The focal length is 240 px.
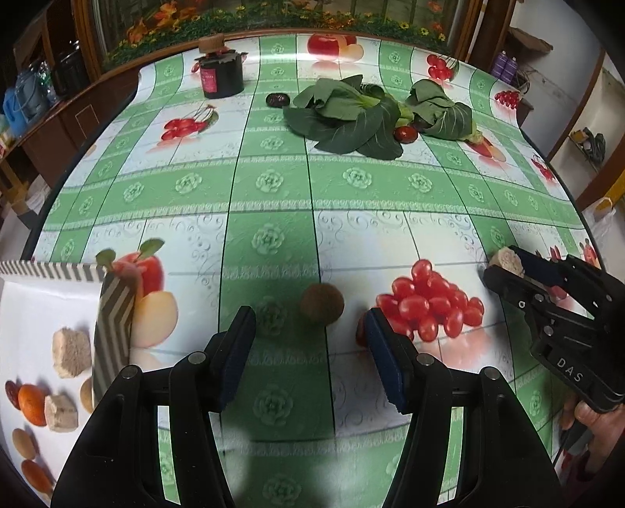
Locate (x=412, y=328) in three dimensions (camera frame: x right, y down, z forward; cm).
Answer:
(5.9, 4.2, 12.7)

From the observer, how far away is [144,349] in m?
0.109

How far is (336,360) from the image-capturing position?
0.384 feet

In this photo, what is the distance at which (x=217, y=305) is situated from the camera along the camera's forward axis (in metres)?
0.127

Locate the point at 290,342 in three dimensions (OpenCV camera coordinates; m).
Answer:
(-0.010, 0.045, 0.120)

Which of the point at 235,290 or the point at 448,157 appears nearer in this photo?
the point at 235,290

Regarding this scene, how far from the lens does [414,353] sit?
0.080m

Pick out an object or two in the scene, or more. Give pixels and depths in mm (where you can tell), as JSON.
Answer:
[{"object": "brown kiwi-like fruit", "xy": [321, 304], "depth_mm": 114}, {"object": "cork lid", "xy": [211, 44]}, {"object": "dark fruit", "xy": [277, 99], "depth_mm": 224}]

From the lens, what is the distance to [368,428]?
0.099 meters

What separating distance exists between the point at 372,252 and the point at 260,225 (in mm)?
74

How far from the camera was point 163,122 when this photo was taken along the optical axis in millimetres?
222

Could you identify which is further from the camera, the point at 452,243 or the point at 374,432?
the point at 452,243

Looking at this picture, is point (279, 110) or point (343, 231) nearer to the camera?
point (343, 231)

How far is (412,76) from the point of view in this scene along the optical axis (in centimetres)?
30.0

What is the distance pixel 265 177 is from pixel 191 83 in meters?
0.287

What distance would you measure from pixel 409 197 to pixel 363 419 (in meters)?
0.159

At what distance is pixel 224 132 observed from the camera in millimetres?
206

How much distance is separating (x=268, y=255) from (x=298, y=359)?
0.063m
